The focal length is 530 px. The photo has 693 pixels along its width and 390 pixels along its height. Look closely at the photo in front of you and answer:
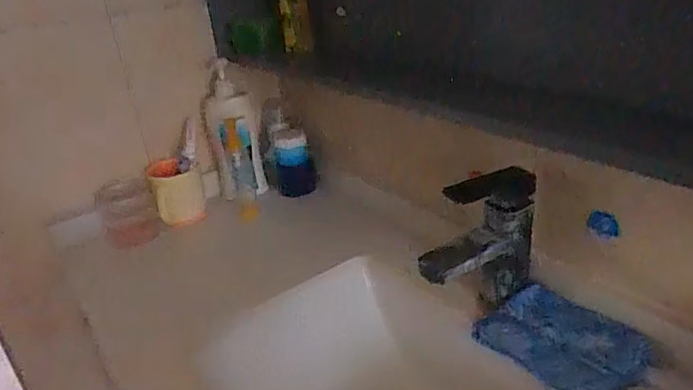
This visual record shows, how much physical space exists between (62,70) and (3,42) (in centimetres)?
9.9

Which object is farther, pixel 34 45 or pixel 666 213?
pixel 34 45

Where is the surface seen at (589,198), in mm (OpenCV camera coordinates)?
(281, 5, 609)

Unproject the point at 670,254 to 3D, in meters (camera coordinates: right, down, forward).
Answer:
(0.342, 0.063, 0.556)

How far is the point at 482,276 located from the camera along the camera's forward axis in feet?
2.114

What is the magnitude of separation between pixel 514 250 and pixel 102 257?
66.4cm

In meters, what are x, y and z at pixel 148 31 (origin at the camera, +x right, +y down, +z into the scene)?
(-0.261, -0.216, 0.695)

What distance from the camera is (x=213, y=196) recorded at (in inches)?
38.36

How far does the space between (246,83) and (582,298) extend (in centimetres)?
57.5

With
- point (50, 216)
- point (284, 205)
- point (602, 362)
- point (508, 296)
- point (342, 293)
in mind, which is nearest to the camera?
point (602, 362)

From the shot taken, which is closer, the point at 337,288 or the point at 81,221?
the point at 337,288

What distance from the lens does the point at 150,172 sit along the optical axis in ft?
2.950

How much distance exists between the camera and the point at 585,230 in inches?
24.14

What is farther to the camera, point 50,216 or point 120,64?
point 50,216

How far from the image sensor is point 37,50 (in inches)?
30.55

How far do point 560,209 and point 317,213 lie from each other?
0.490 metres

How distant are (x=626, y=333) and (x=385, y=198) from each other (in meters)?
0.475

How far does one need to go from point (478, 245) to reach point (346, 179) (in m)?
0.384

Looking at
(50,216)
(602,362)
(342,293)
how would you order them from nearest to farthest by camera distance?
1. (602,362)
2. (342,293)
3. (50,216)

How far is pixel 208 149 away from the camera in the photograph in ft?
2.973

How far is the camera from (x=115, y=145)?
33.69 inches

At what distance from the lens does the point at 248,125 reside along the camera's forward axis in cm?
87.6

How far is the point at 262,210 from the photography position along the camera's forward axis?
100.0cm
